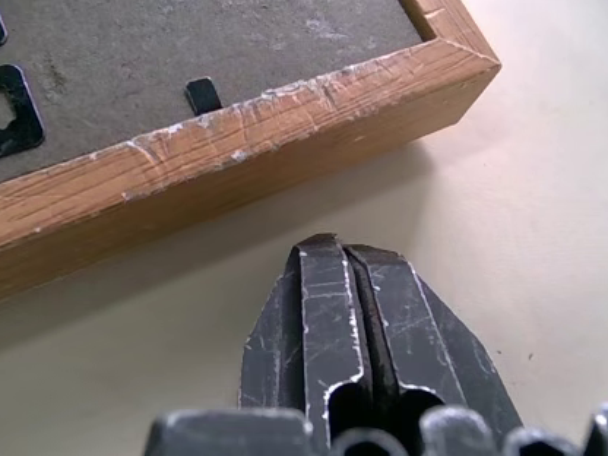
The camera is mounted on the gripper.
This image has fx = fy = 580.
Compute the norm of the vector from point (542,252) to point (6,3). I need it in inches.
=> 4.6 inches
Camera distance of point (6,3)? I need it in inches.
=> 4.2 inches
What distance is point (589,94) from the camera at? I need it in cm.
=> 13.7 centimetres
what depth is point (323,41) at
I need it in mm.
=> 113 millimetres
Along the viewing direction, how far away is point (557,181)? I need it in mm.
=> 125 millimetres
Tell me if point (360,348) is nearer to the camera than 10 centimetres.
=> yes
